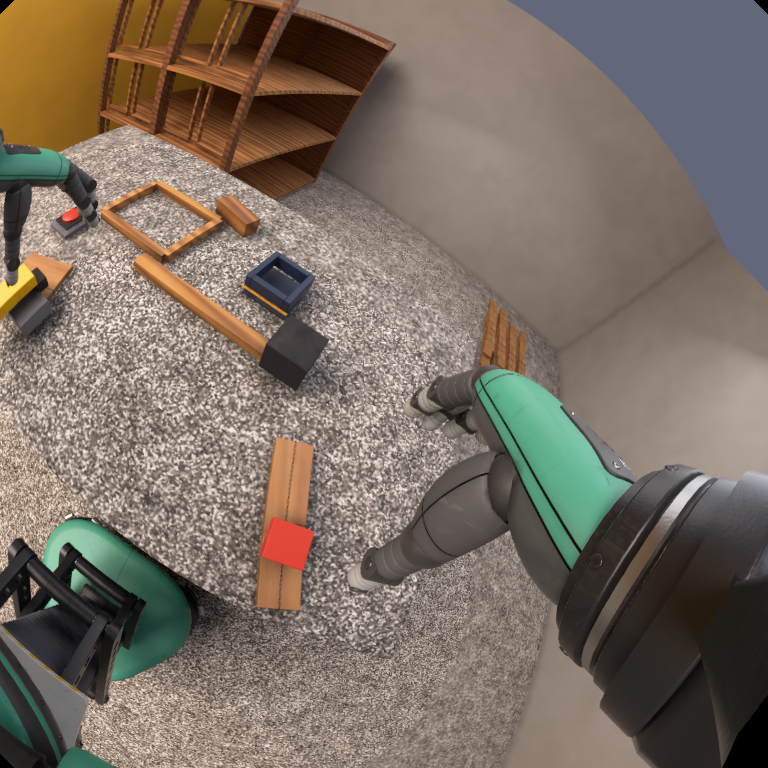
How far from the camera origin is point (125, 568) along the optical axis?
624 millimetres

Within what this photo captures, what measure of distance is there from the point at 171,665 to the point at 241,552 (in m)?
0.97

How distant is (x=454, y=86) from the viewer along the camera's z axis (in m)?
1.76

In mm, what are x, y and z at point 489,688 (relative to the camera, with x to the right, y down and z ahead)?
(601, 1733, 1172)

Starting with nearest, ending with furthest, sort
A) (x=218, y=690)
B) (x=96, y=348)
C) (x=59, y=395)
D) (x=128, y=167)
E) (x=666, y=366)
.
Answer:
1. (x=59, y=395)
2. (x=96, y=348)
3. (x=128, y=167)
4. (x=218, y=690)
5. (x=666, y=366)

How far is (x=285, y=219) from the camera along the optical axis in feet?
2.83

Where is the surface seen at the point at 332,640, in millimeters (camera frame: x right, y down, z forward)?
(-91, 451, 435)

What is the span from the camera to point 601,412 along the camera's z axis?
229.2 centimetres

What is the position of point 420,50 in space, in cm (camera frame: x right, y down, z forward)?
(29.5, -269.2, 157.7)

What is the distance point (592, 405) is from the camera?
2.43 metres

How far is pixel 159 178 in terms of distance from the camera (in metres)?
0.68

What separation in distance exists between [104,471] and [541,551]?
595 mm

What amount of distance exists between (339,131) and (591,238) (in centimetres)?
238.1

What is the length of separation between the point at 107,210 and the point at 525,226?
2971mm

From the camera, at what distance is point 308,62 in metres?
1.59

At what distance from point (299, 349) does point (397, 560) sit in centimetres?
48.5

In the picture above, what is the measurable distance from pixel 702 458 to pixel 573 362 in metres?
1.86

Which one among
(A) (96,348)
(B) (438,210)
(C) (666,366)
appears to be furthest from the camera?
(B) (438,210)

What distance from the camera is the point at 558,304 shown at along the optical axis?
2913mm

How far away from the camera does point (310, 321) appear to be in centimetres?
73.5

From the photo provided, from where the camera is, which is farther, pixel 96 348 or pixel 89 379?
pixel 96 348

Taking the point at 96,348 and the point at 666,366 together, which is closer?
the point at 96,348
